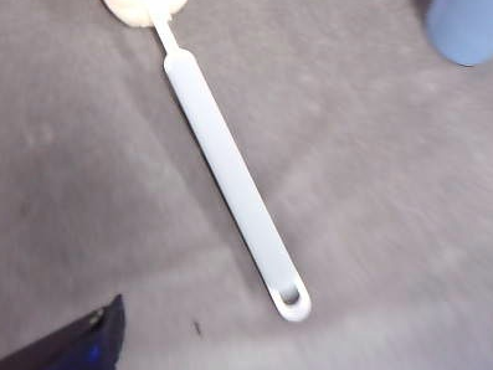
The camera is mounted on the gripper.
<question>How long is the brush handle at its longest point, in centimeters? Round it. Answer in JSON.</question>
<answer>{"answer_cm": 17}</answer>
<question>With the gripper opened to 0.8 centimetres, will the brush handle fit between the fingers? Answer in JSON.</question>
<answer>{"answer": false}</answer>
<question>I'd like the distance from the camera to the brush handle. (Unit: centimeters) Round it. Answer in JSON.</question>
<answer>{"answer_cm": 32}</answer>
